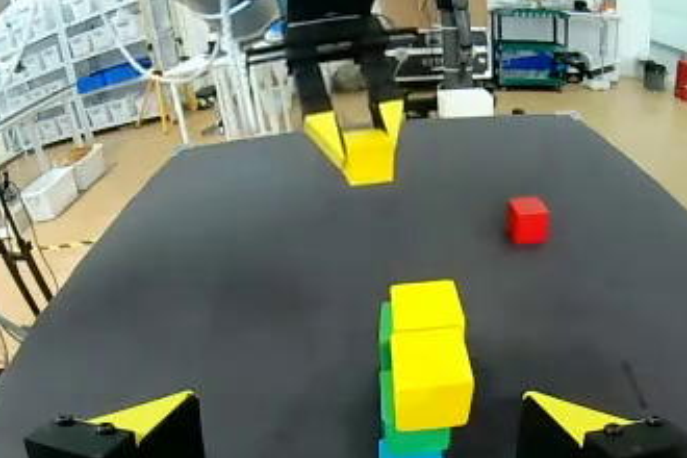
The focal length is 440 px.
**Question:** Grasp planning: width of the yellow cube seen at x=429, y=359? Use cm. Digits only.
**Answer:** 2.9

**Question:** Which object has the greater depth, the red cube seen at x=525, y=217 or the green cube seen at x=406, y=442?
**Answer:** red cube

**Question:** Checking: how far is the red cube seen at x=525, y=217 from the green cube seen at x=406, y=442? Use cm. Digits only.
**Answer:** 24.4

